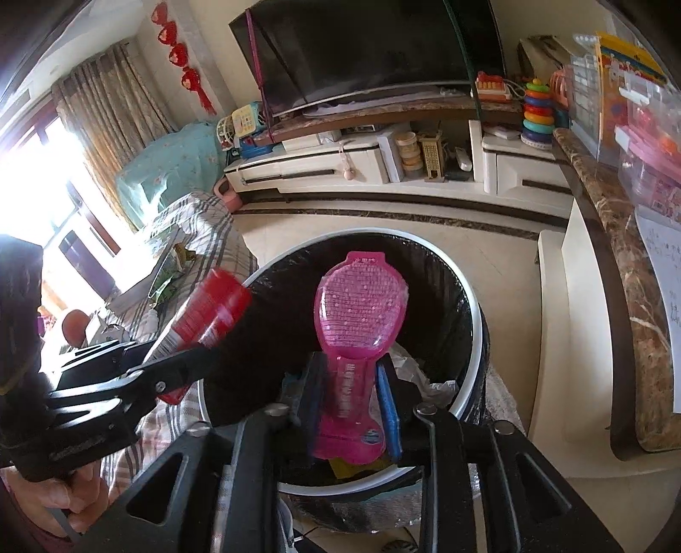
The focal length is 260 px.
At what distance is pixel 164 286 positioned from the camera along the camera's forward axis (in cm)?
27.9

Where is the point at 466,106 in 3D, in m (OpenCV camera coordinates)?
(0.406, -0.625, 0.647)

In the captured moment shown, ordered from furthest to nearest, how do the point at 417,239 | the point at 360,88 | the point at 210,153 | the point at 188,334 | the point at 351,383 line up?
the point at 210,153
the point at 360,88
the point at 417,239
the point at 188,334
the point at 351,383

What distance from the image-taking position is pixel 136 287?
338mm

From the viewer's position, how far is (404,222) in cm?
103.2

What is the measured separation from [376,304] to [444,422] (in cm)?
6.2

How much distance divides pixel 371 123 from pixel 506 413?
3.353 ft

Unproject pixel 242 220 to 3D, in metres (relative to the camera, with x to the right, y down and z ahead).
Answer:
(-0.656, -0.458, 1.539)

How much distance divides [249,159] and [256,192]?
22.7cm

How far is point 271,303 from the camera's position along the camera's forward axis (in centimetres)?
24.0

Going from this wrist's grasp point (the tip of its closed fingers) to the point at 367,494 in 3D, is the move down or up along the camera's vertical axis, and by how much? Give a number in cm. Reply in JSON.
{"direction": "down", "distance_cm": 6.9}

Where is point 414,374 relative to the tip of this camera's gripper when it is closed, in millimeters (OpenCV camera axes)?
(51, 25, 55)

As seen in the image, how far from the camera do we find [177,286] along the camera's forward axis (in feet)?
1.006

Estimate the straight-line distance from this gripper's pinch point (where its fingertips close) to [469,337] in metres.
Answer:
0.069

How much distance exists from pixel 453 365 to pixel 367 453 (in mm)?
101

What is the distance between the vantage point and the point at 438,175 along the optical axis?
959mm

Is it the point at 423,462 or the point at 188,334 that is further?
the point at 188,334

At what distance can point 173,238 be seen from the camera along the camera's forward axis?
0.417 meters

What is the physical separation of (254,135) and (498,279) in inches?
57.09

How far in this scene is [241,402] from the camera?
191 mm

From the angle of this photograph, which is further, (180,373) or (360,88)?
(360,88)

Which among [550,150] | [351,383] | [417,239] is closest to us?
[351,383]

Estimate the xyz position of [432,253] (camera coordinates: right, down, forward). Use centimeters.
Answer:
(6.1, -2.7, 17.7)

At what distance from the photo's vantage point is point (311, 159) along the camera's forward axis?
112.7cm

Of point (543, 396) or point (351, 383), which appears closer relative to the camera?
point (351, 383)

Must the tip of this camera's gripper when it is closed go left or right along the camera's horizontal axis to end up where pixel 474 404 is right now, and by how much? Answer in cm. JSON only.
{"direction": "right", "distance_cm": 6.8}

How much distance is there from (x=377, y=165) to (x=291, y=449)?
1095 mm
